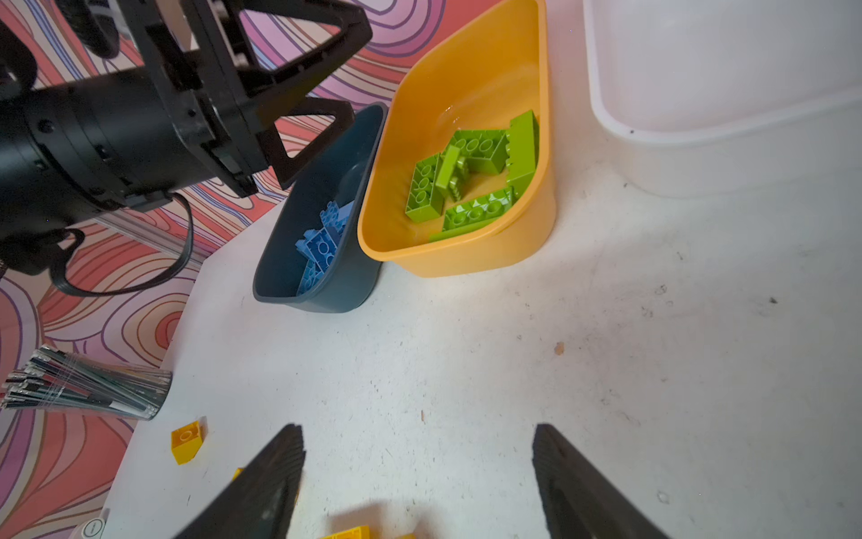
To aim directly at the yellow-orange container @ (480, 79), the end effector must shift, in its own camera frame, up.
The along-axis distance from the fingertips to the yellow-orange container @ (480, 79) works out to 32.6cm.
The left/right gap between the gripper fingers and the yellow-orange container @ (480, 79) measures 7.9cm to the right.
